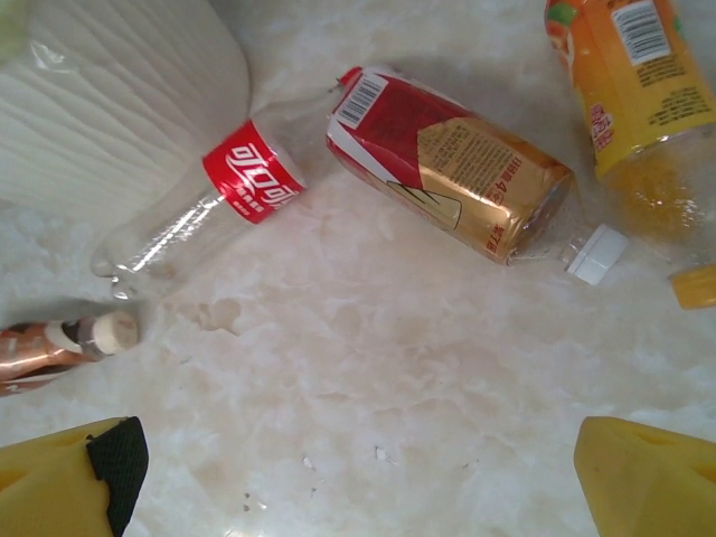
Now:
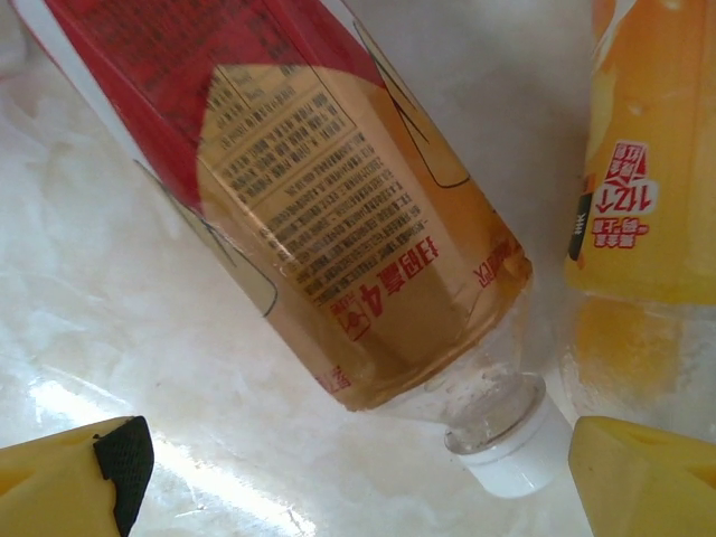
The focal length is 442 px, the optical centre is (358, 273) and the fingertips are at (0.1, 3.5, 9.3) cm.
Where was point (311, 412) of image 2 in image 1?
[488, 306]
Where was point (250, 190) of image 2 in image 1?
[441, 166]
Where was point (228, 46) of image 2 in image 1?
[420, 123]
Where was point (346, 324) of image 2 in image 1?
[494, 200]
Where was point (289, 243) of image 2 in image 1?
[461, 178]
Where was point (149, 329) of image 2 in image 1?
[388, 290]
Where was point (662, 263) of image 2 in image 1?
[625, 139]
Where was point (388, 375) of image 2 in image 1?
[518, 214]
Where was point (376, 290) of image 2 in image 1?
[501, 182]
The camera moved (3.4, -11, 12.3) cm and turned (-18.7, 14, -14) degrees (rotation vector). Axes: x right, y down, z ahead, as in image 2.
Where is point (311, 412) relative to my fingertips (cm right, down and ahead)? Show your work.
In image 1: (488, 306)
Lens distortion: small
Without the rotation = (488, 306) rotated by (18.7, -14, 14) degrees = (384, 179)
Disparity in y = 179 − 412 = -233 px
Pixels from centre = 179 − 273 = -94 px
Depth = (focal length × move down − pixels from centre × move ahead) ÷ disparity = (442 × (-11) − (-94) × 12.3) ÷ (-233) = (-4862 − (-1156.2)) ÷ (-233) = -3705.8 ÷ (-233) = 15.9 cm
Right of the camera = (x − centre x) × depth ÷ focal length = (311 − 358) × 15.9 ÷ 442 = -1.7 cm
Down from the camera = (y − centre y) × depth ÷ focal length = (412 − 273) × 15.9 ÷ 442 = 5.0 cm
Offset = (right, down, depth) − fingertips = (-1.7, 5.0, 15.9) − (0.1, 3.5, 9.3) = (-1.8, 1.5, 6.6) cm
Between the fingers? no
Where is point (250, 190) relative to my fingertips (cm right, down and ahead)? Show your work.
In image 1: (441, 166)
Lens distortion: small
Without the rotation = (441, 166) rotated by (18.7, -14, 14) degrees = (381, 13)
Disparity in y = 13 − 190 = -177 px
Pixels from centre = 13 − 273 = -260 px
Depth = (focal length × move down − pixels from centre × move ahead) ÷ disparity = (442 × (-11) − (-260) × 12.3) ÷ (-177) = (-4862 − (-3198)) ÷ (-177) = -1664 ÷ (-177) = 9.4 cm
Right of the camera = (x − centre x) × depth ÷ focal length = (250 − 358) × 9.4 ÷ 442 = -2.3 cm
Down from the camera = (y − centre y) × depth ÷ focal length = (190 − 273) × 9.4 ÷ 442 = -1.8 cm
Offset = (right, down, depth) − fingertips = (-2.3, -1.8, 9.4) − (0.1, 3.5, 9.3) = (-2.4, -5.3, 0.1) cm
Between the fingers? no
